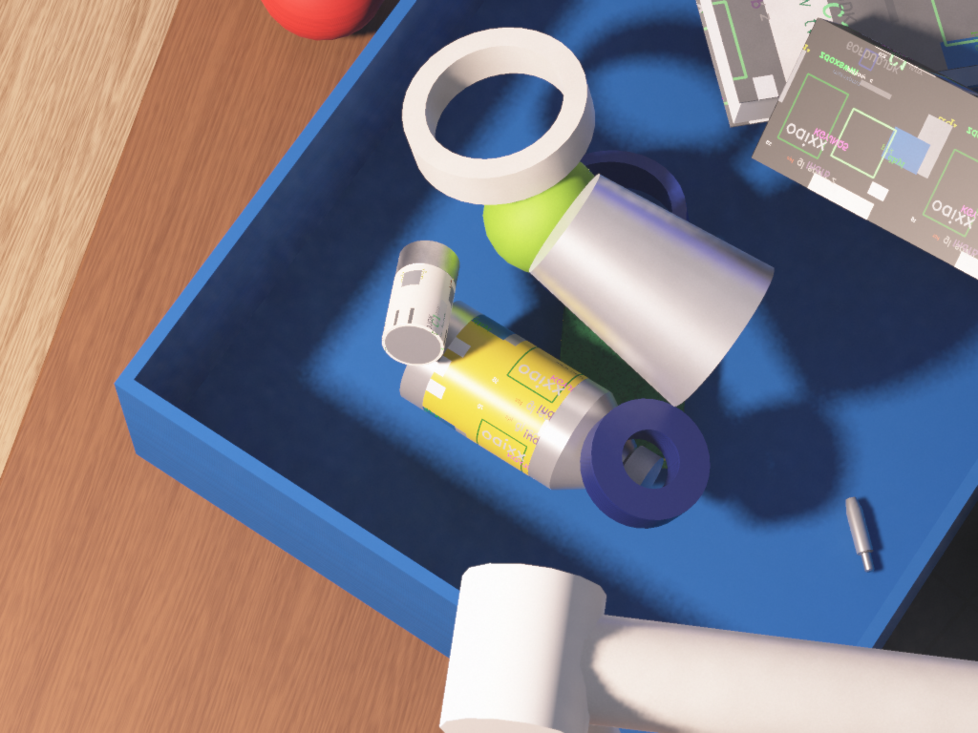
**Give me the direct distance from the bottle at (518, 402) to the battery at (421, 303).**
Estimated: 7 cm.

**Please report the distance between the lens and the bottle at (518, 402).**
Maybe 174 cm.

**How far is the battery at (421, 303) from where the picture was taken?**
That's 173 cm.

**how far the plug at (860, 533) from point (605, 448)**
Roughly 17 cm.

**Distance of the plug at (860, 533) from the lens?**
It's about 180 cm away.

